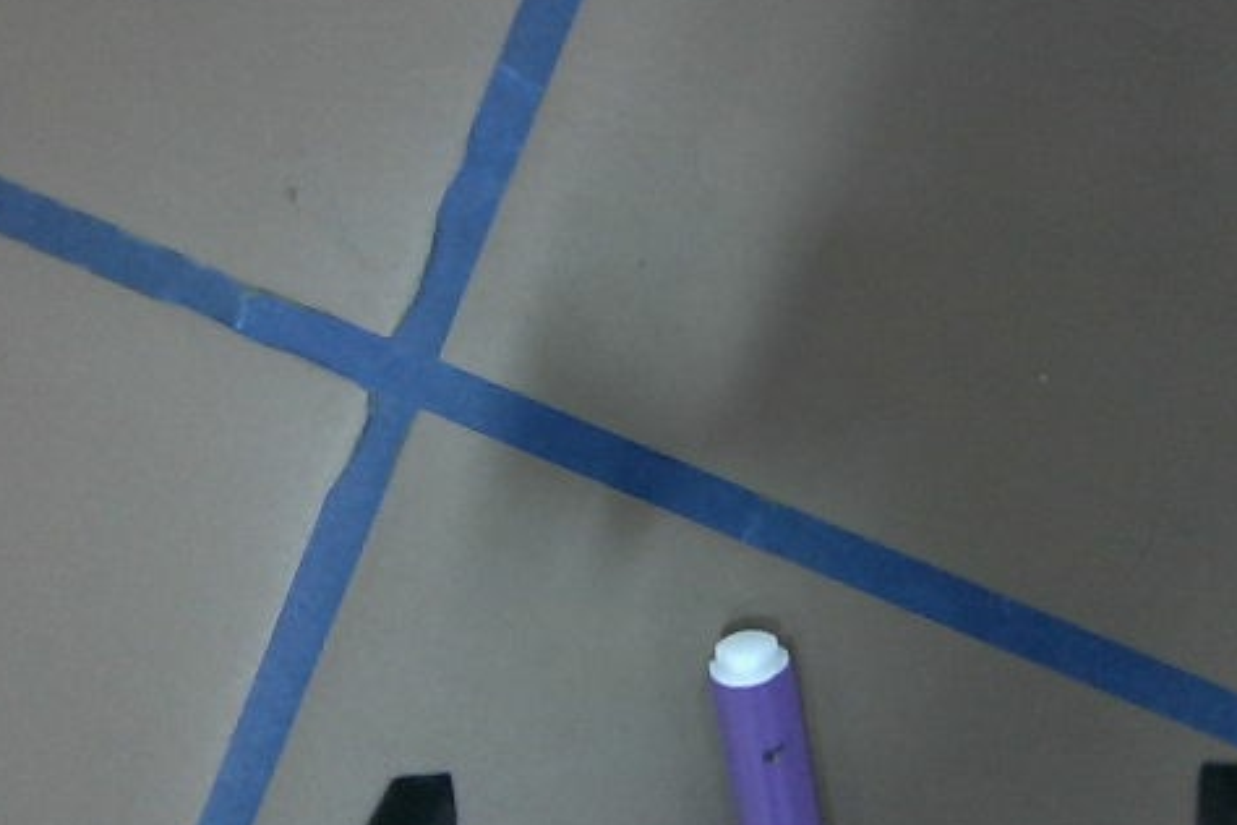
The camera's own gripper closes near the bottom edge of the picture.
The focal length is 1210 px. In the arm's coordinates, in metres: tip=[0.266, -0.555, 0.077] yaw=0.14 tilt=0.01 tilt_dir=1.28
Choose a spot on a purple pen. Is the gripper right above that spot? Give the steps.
Purple pen: pixel (755, 685)
Where the gripper would land: (791, 626)
Offset right in the image ≈ -0.007 m
Offset up in the image ≈ -0.006 m
Image right, in the arm's axes = (cos(yaw), sin(yaw)) = (cos(0.14), sin(0.14)) = (0.990, 0.140)
Image up, in the arm's axes = (-sin(yaw), cos(yaw)) = (-0.140, 0.990)
Move = offset right × image right + offset up × image up = -0.007 × (0.990, 0.140) + (-0.006) × (-0.140, 0.990) = (-0.006, -0.007) m
New position = tip + move = (0.266, -0.555) + (-0.006, -0.007) = (0.260, -0.562) m
Length of the move = √((-0.006)² + (-0.007)²) = 0.009 m
Lined up (within 0.02 m)? 0.009 < 0.02, so yes
